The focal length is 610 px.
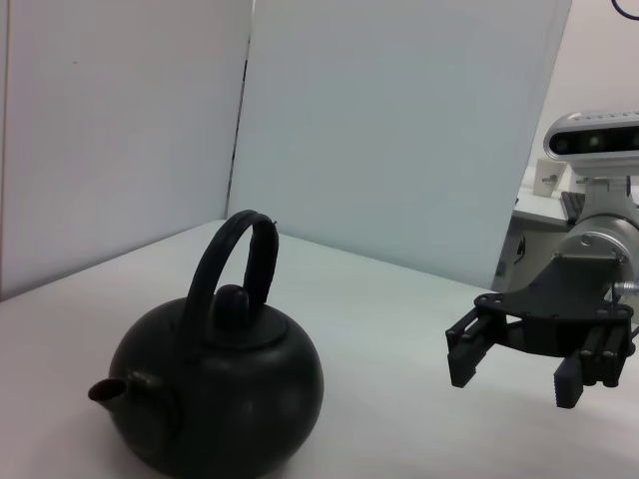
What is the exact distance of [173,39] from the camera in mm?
678

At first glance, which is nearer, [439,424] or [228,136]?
[439,424]

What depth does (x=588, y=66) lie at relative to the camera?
6.080 feet

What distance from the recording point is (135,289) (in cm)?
61.5

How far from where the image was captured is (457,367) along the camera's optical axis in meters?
0.35

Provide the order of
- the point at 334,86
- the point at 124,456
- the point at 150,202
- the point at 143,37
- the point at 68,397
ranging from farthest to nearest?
1. the point at 334,86
2. the point at 150,202
3. the point at 143,37
4. the point at 68,397
5. the point at 124,456

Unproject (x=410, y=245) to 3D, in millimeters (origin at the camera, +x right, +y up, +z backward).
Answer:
(135, -6, -835)

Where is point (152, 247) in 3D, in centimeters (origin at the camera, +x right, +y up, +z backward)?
(-19.5, -0.7, -74.0)

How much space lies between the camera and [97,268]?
0.65m

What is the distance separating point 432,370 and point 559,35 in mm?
435

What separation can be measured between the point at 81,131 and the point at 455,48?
17.73 inches

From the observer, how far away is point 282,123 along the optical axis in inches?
33.49

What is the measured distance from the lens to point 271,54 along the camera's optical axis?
83.0 cm

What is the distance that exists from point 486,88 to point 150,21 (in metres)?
0.40

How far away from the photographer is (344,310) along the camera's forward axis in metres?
0.65

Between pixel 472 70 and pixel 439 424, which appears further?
pixel 472 70

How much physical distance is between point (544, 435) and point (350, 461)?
0.17m

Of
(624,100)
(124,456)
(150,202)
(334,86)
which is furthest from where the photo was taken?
(624,100)

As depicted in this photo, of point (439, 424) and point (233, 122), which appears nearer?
point (439, 424)

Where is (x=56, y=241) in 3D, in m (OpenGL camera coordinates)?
(-0.253, 0.000, -0.605)

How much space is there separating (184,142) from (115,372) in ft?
1.48

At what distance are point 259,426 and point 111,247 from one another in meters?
0.41

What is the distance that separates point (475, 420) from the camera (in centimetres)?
48.2
